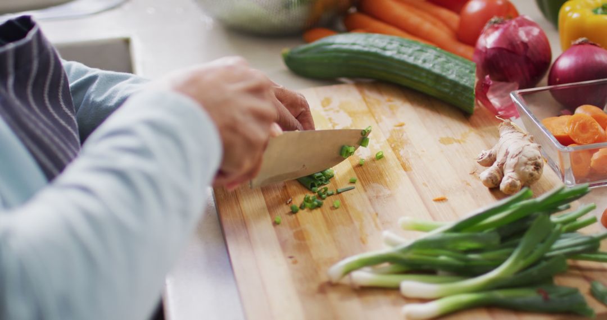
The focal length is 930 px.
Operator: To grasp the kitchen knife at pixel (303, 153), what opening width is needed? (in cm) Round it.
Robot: 5 cm.
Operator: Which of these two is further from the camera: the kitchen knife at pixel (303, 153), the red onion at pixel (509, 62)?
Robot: The red onion.
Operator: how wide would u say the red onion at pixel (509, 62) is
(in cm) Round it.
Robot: 9 cm.
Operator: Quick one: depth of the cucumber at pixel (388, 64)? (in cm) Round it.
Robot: 115 cm.
